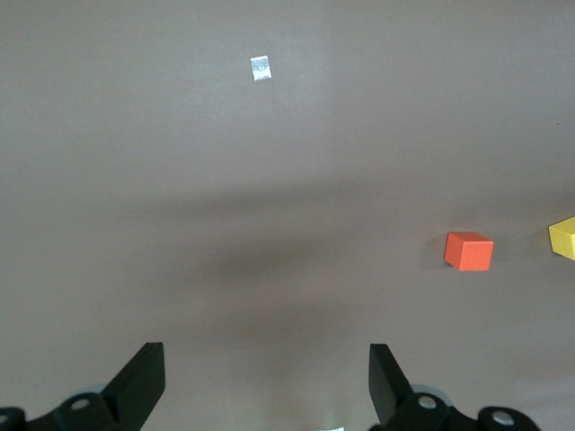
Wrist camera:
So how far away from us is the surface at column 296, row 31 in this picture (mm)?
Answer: About 473 mm
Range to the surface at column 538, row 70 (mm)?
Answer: About 518 mm
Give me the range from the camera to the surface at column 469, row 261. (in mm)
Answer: About 541 mm
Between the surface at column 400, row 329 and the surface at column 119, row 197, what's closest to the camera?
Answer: The surface at column 119, row 197
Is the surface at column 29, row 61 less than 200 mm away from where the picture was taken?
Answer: Nope
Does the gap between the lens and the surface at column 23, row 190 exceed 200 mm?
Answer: Yep
